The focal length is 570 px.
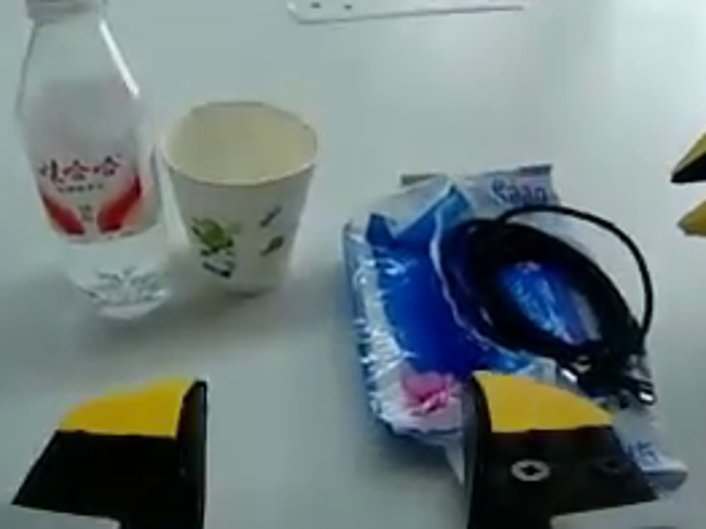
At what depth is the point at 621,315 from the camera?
0.28 m

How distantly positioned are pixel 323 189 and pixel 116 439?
0.28m

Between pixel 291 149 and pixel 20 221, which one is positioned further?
pixel 20 221

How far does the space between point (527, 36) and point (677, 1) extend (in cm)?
42.7

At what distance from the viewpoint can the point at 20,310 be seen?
26.5 cm

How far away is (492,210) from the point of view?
0.33 meters

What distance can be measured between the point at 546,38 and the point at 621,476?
577 millimetres

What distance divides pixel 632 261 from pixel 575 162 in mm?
103

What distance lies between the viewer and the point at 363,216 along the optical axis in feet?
0.99

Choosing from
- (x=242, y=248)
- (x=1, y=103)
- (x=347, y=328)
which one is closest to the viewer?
(x=242, y=248)

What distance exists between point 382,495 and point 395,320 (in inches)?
3.25

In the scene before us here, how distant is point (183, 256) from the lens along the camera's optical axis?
30.6 cm

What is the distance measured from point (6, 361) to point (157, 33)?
1.206ft

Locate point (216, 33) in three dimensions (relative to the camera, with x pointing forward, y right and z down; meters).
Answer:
(0.496, -0.132, -0.216)

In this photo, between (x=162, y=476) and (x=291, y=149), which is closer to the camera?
(x=162, y=476)

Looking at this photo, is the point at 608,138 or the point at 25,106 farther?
the point at 608,138

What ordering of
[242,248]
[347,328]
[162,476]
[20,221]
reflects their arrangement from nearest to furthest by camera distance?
1. [162,476]
2. [242,248]
3. [347,328]
4. [20,221]

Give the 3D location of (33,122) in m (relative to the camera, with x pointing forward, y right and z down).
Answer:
(0.183, -0.120, -0.048)

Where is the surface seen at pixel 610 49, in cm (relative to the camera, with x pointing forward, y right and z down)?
(55.6, 29.4, -22.7)

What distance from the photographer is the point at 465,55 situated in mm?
505

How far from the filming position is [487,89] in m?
0.47

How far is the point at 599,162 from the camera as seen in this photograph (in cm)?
40.3

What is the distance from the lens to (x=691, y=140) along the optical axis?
1.447 ft
